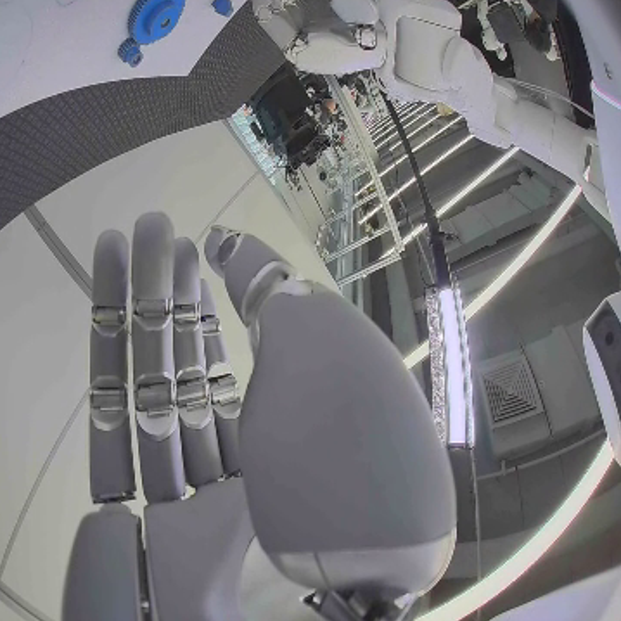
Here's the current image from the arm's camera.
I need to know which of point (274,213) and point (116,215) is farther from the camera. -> point (274,213)
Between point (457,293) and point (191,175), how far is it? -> approximately 126.1cm
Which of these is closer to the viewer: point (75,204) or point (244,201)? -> point (75,204)
